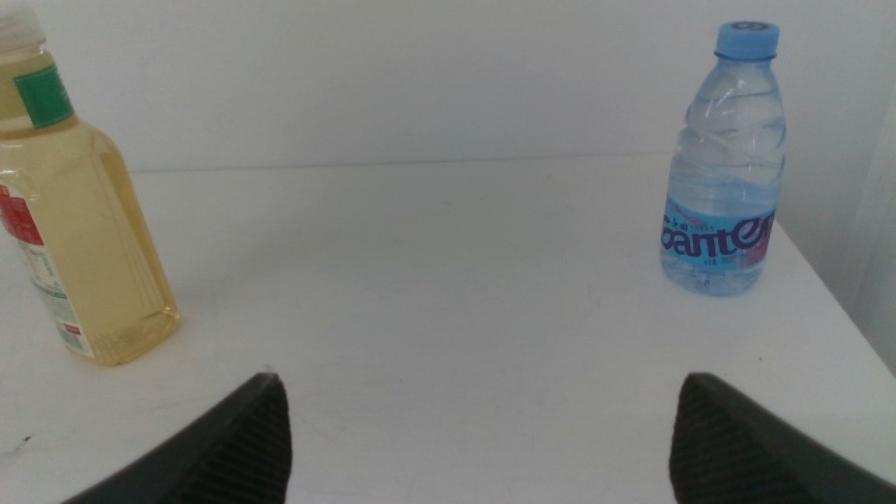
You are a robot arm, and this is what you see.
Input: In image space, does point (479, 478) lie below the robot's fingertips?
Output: yes
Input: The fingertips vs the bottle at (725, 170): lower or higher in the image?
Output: lower
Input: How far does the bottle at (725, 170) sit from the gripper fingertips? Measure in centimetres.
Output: 30.3
